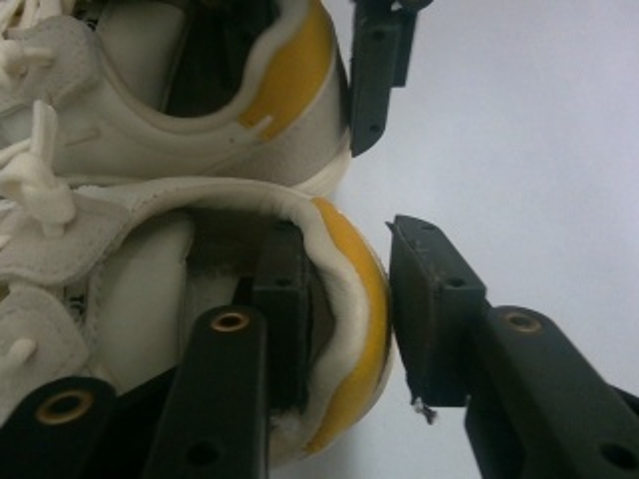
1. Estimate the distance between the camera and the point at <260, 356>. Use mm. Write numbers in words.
sixty-one millimetres
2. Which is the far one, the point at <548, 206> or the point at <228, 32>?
the point at <548, 206>
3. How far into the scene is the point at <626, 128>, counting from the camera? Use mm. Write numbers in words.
one hundred seventy millimetres
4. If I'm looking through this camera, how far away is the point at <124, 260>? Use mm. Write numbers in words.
eighty-four millimetres
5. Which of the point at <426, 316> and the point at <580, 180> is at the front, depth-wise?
the point at <426, 316>
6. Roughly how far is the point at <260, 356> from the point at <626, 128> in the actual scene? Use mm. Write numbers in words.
one hundred seventy-eight millimetres
